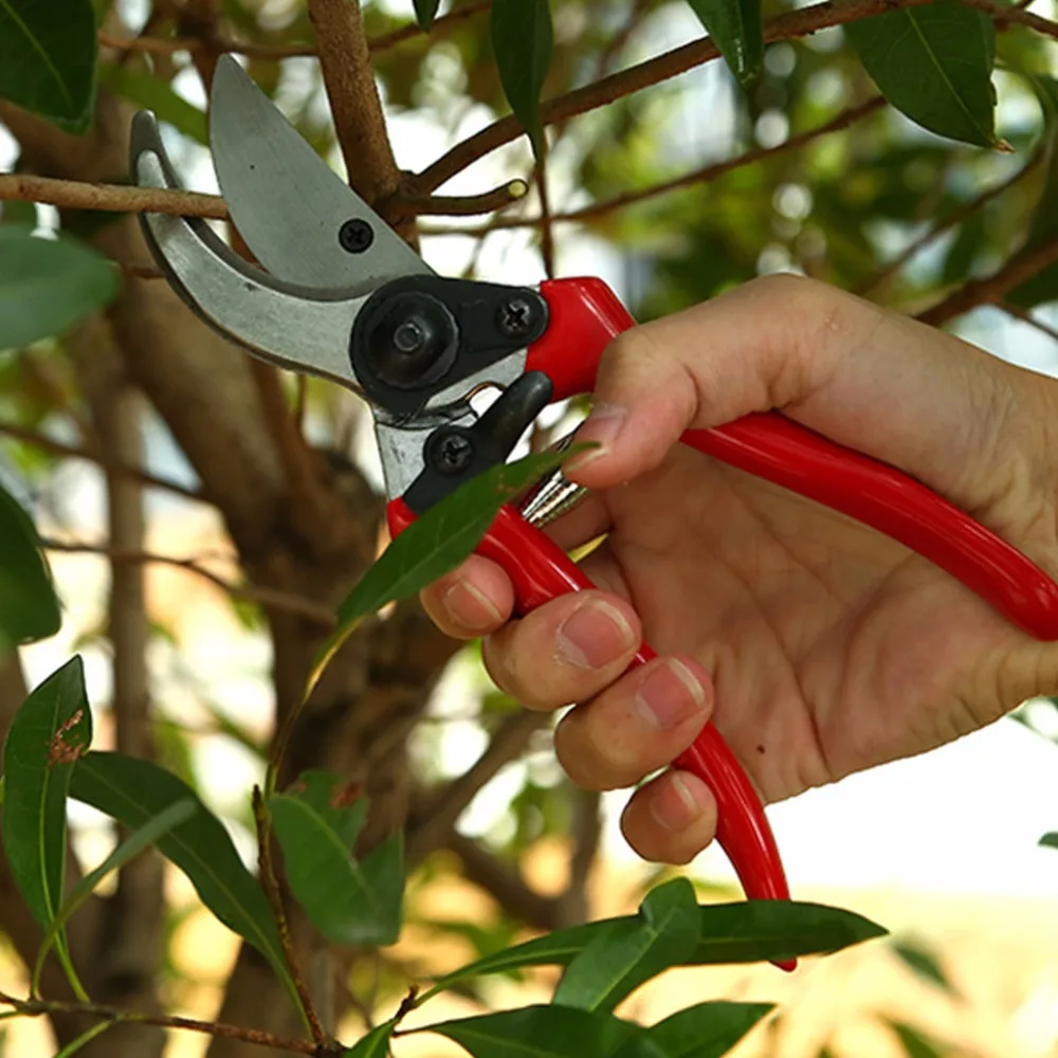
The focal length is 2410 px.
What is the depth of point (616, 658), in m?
0.481
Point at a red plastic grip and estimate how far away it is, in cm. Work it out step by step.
Position in the image: (707, 749)
Edge pixels: (399, 498), (792, 968)
Size in pixels = √((792 − 399)² + (968 − 498)²) = 613 px
True size ≈ 12.1 cm
Depth = focal length × true size ÷ size in pixels = 2410 × 12.1 ÷ 613 = 47.6 cm
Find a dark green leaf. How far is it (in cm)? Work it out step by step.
Position in the image: (713, 942)
Edge pixels: (427, 992), (878, 926)
Size in pixels = √((878 − 427)² + (992 − 926)²) = 456 px
True size ≈ 7.4 cm
Depth = focal length × true size ÷ size in pixels = 2410 × 7.4 ÷ 456 = 39.1 cm
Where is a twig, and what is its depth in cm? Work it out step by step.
Position in the image: (680, 181)
Edge pixels: (423, 232), (883, 105)
Size in pixels = √((883 − 423)² + (232 − 105)²) = 477 px
True size ≈ 10.2 cm
Depth = focal length × true size ÷ size in pixels = 2410 × 10.2 ÷ 477 = 51.5 cm
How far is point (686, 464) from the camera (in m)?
0.574
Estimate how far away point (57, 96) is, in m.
0.374
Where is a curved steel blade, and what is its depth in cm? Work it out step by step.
Position in the image: (240, 283)
Edge pixels: (130, 166), (357, 388)
Size in pixels = √((357 − 130)² + (388 − 166)²) = 318 px
True size ≈ 6.0 cm
Depth = focal length × true size ÷ size in pixels = 2410 × 6.0 ÷ 318 = 45.5 cm
